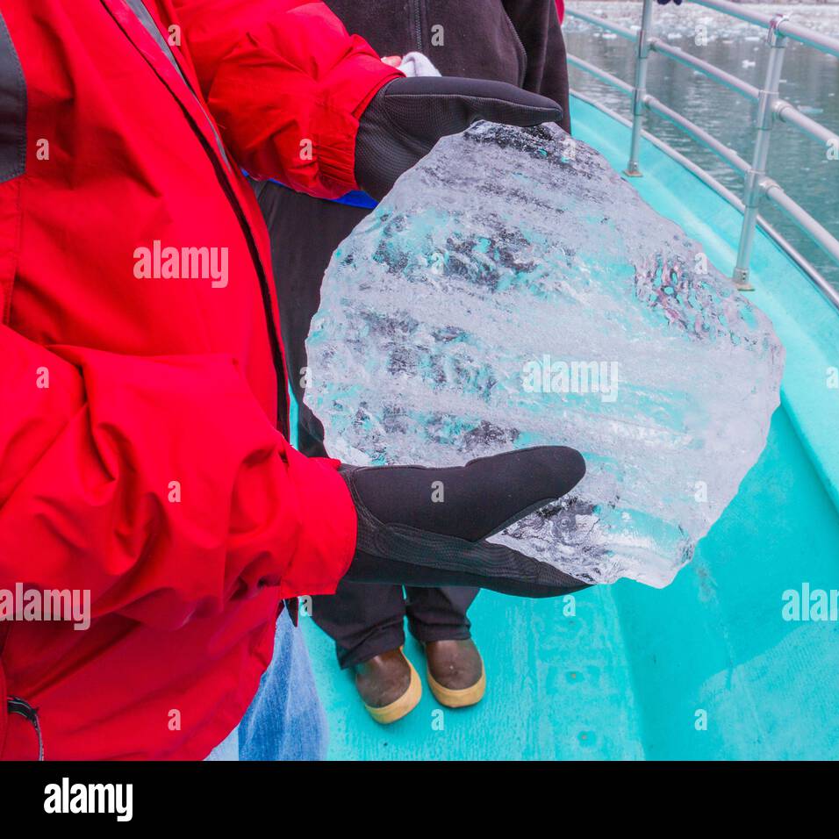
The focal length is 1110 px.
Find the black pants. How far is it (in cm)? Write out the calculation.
Position in the image: (296, 304)
Opposite edges: (282, 189), (395, 648)
Span in the image = √((395 − 282)² + (648 − 189)²) = 473 px
Actual span ≈ 79.2 cm
Distance = focal length × actual span ÷ span in the image = 1110 × 79.2 ÷ 473 = 185.9 cm
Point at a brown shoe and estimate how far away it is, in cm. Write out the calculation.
Position in the image: (388, 686)
Opposite edges: (383, 653), (394, 721)
Span in the image = √((394 − 383)² + (721 − 653)²) = 69 px
Actual span ≈ 12.0 cm
Distance = focal length × actual span ÷ span in the image = 1110 × 12.0 ÷ 69 = 193.0 cm
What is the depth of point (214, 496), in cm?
95.7
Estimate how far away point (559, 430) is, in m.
1.38
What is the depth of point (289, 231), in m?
1.77
